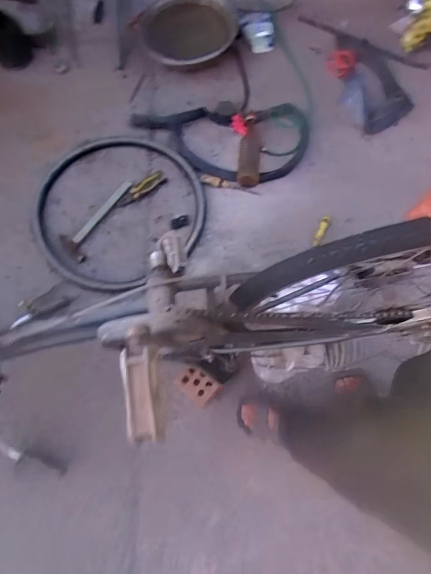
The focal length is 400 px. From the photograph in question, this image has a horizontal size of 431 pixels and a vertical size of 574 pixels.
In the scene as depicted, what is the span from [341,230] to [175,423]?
0.852 m

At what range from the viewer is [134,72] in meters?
1.688

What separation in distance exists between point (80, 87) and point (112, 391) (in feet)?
4.080

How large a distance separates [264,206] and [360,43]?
33.61 inches

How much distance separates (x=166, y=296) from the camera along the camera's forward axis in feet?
1.881

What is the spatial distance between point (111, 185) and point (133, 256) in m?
0.309

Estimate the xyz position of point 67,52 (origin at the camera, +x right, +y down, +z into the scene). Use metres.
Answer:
(-0.585, -0.927, 1.563)

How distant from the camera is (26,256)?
4.356ft

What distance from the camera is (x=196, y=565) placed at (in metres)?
1.068

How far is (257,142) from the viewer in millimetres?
1464

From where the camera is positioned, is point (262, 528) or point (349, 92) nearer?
point (262, 528)

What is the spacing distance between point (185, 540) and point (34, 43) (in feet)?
6.213

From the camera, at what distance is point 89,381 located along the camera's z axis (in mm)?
1207

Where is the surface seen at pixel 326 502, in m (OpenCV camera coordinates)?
(0.308, 0.598, 1.100)

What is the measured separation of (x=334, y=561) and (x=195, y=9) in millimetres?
2112

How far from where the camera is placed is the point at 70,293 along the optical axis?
1.259 m

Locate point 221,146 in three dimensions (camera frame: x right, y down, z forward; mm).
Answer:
(22, -535, 1504)

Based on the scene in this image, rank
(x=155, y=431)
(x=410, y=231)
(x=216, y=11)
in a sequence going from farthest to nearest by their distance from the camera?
(x=216, y=11)
(x=410, y=231)
(x=155, y=431)

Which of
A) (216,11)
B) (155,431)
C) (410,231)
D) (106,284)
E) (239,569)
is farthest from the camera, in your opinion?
(216,11)

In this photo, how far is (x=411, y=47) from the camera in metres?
1.629

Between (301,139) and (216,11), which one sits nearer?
(301,139)

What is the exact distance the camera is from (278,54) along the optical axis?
1571 millimetres

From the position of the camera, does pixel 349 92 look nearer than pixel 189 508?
No
